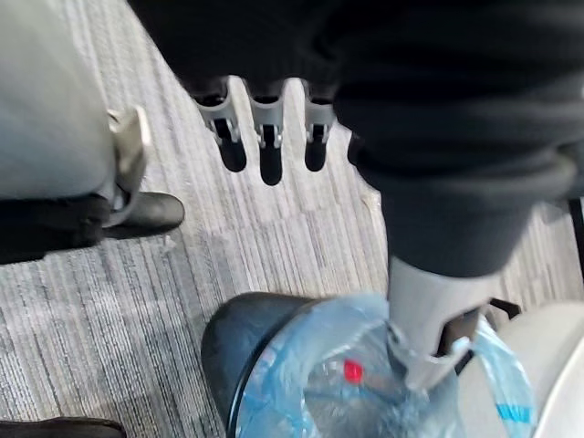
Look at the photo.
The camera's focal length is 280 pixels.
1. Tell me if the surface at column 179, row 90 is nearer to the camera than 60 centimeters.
yes
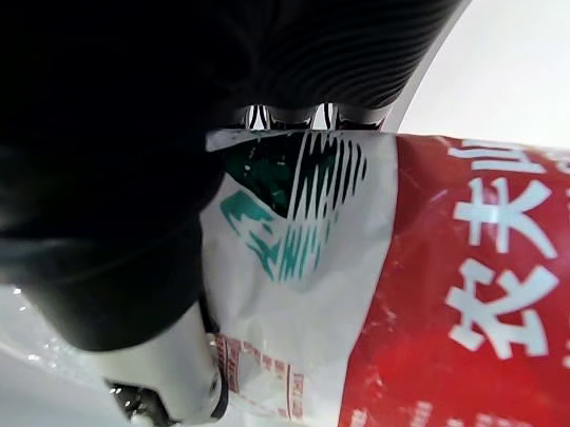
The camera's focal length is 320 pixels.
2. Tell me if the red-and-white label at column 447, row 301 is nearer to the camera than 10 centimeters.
yes
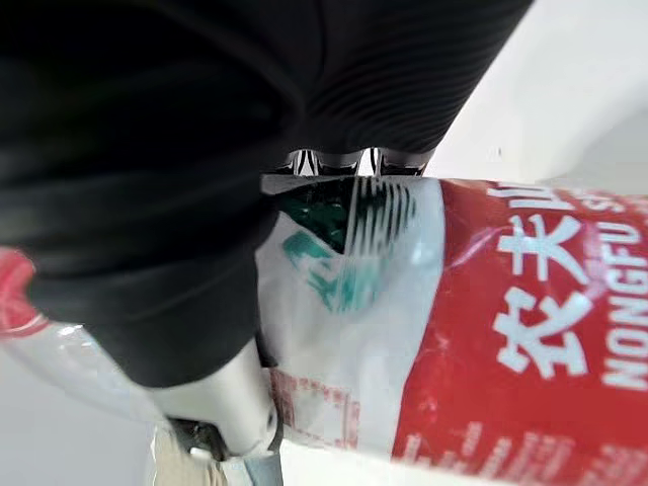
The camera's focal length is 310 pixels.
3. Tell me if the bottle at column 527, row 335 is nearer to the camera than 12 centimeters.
yes
